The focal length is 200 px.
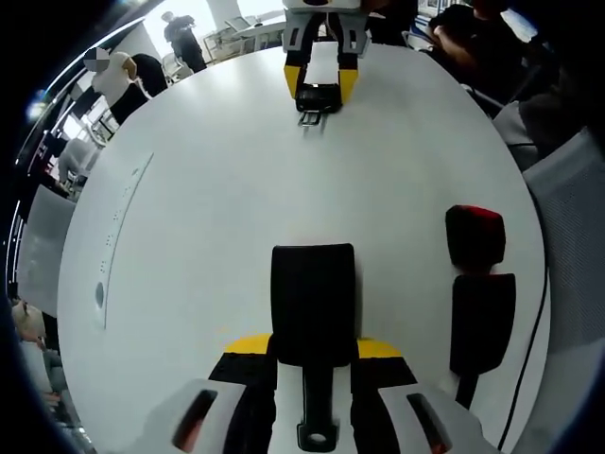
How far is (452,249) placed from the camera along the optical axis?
127 mm

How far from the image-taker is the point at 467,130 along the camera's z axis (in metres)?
0.178

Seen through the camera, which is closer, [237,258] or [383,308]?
[383,308]

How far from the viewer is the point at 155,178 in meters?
0.212

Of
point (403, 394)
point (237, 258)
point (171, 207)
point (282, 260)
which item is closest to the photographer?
point (403, 394)

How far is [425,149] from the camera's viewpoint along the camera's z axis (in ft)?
0.562

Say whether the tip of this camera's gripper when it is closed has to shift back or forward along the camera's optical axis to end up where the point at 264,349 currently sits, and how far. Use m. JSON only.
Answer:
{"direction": "back", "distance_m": 0.031}

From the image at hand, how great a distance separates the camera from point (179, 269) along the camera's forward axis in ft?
0.526

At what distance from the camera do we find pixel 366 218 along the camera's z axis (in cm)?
15.4

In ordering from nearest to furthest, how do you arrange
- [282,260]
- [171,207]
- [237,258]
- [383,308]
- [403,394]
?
[403,394] < [282,260] < [383,308] < [237,258] < [171,207]

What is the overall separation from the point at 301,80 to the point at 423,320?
278mm

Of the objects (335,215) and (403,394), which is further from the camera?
(335,215)

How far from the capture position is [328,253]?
108 mm

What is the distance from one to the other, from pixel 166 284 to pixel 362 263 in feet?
0.601

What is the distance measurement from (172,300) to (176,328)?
0.027m

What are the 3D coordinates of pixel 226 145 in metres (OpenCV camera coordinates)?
(-0.103, -0.115, 0.205)

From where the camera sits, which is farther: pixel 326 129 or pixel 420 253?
pixel 326 129

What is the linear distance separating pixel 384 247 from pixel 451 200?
86 mm

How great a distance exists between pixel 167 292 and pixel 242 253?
0.093 metres

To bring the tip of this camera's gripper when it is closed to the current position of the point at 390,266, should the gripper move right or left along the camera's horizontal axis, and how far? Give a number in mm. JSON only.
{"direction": "right", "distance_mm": 55}

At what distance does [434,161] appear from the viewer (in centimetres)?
16.6

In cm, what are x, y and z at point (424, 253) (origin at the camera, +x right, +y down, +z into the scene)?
(8.9, 0.9, 13.9)

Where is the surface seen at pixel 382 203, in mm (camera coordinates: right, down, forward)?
(58, -31, 157)

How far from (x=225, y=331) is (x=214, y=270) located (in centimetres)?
5.2

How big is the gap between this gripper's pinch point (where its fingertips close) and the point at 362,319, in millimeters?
35

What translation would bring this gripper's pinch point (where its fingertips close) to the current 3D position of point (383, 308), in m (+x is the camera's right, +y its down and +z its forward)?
(0.047, -0.010, 0.015)

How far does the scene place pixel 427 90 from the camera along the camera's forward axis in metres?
0.214
